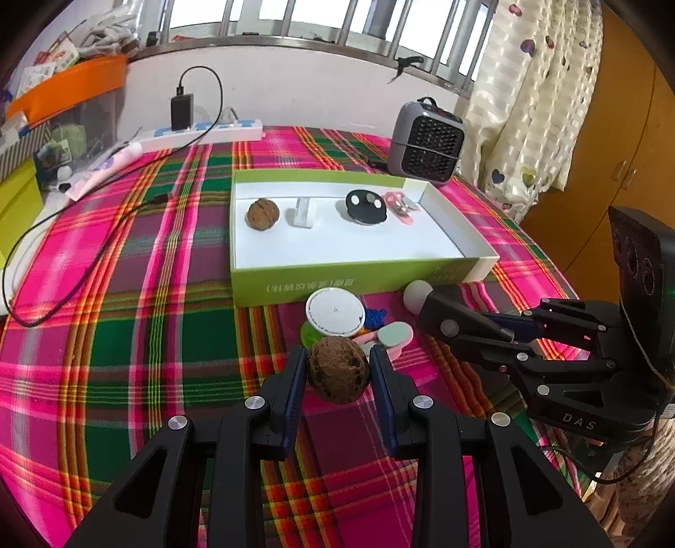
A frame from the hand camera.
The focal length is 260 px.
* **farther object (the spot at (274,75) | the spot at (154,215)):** the spot at (274,75)
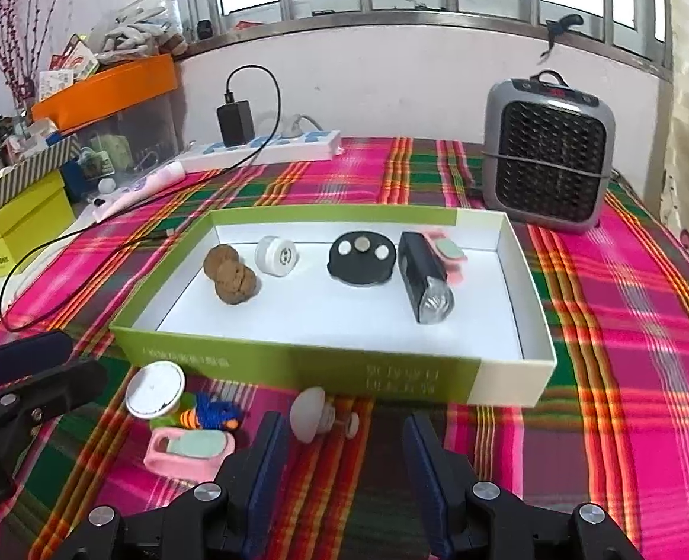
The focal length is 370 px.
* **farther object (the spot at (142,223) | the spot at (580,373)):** the spot at (142,223)
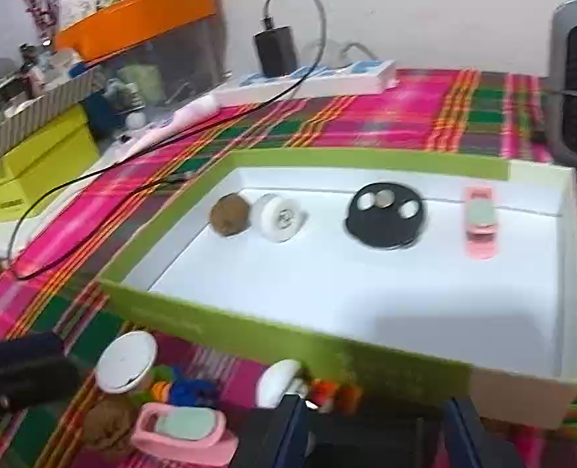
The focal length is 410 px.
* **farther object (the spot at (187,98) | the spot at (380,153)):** the spot at (187,98)
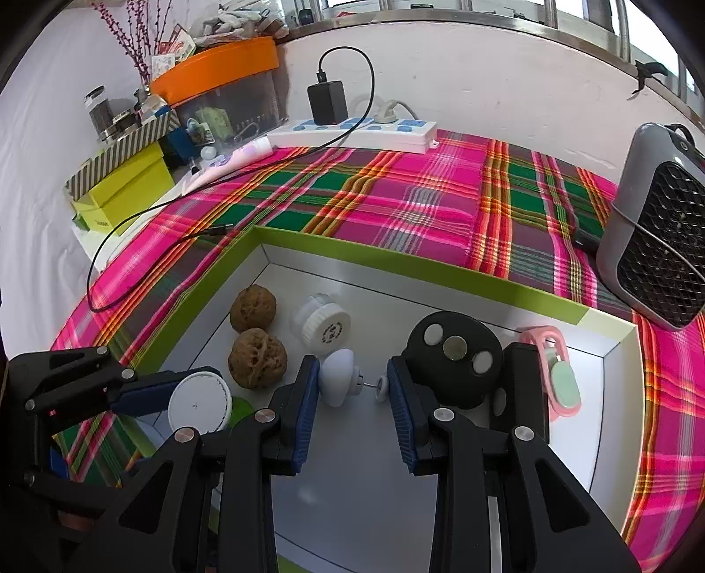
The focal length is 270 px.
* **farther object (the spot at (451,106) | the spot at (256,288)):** the spot at (451,106)
